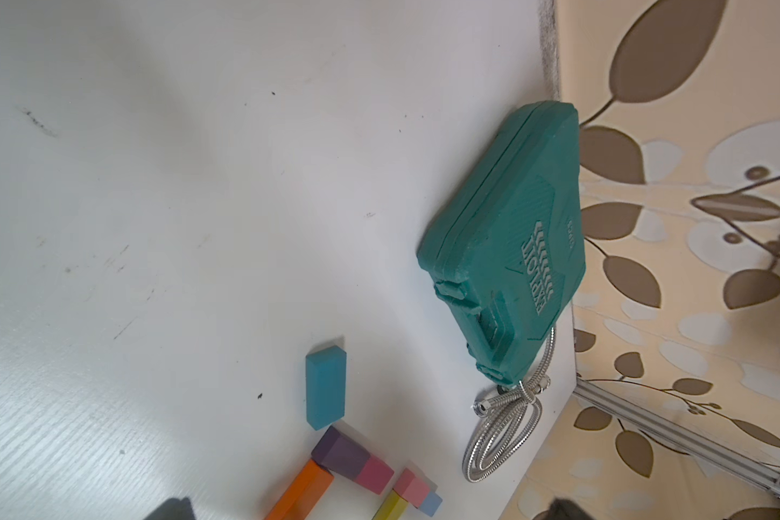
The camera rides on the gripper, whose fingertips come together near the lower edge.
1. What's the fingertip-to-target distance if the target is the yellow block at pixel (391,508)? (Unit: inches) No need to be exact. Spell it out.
Fourteen inches
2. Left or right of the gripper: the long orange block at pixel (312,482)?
Left
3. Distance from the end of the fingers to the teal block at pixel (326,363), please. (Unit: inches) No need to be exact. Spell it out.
Seven inches
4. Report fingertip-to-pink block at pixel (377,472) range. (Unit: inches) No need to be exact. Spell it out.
Eleven inches
